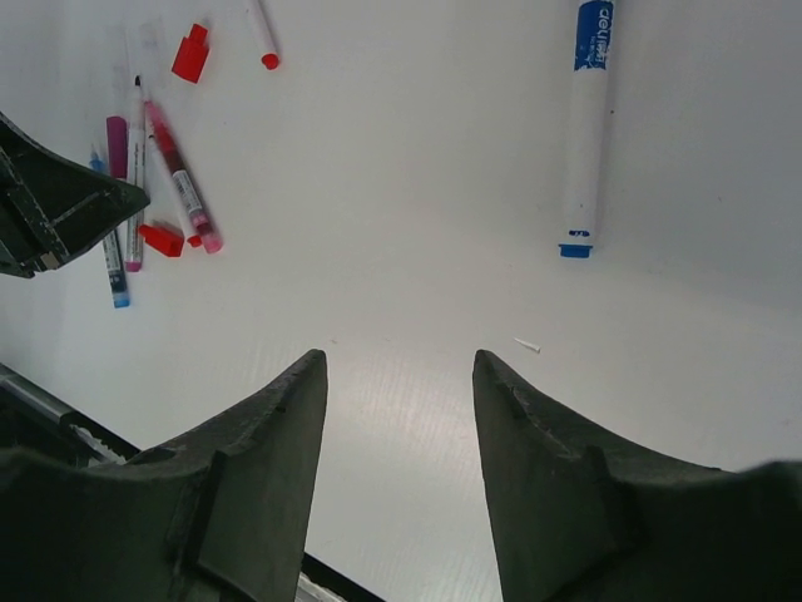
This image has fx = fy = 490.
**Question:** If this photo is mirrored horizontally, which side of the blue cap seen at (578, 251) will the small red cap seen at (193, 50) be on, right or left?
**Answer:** Right.

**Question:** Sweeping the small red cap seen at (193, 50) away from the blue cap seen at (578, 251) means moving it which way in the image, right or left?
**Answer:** Left.

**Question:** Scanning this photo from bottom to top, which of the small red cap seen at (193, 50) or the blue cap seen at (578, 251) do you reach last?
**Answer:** The small red cap.

